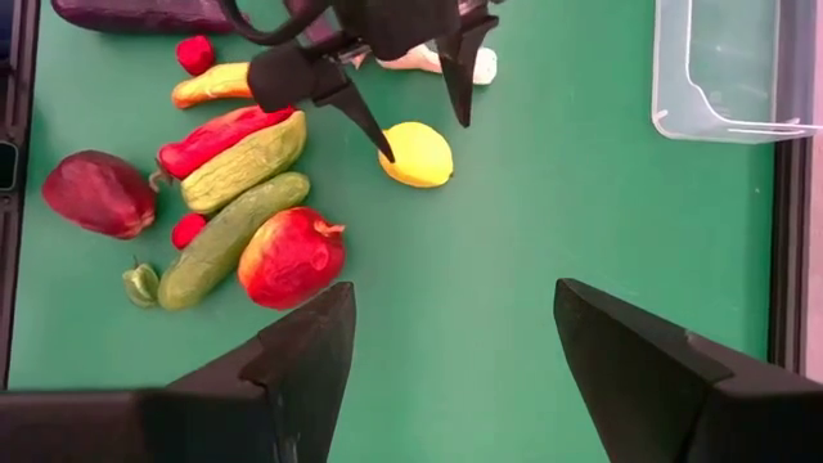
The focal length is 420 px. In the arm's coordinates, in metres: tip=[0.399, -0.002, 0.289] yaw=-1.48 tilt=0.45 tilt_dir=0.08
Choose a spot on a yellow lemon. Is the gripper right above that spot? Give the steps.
Yellow lemon: at (421, 169)
Spot straight below the gripper: (419, 279)
Offset right in the picture ≈ 0.001 m
Offset up in the picture ≈ 0.097 m
Picture right, in the arm's axes = (cos(yaw), sin(yaw)) = (cos(-1.48), sin(-1.48)) = (0.091, -0.996)
Picture up, in the arm's axes = (-sin(yaw), cos(yaw)) = (0.996, 0.091)
Move = offset right × picture right + offset up × picture up = 0.001 × (0.091, -0.996) + 0.097 × (0.996, 0.091) = (0.097, 0.008) m
Target = tip + move = (0.399, -0.002) + (0.097, 0.008) = (0.496, 0.006) m
Distance to move = √(0.097² + 0.008²) = 0.097 m
Lined up (within 0.02 m)? 0.097 ≥ 0.02, so no
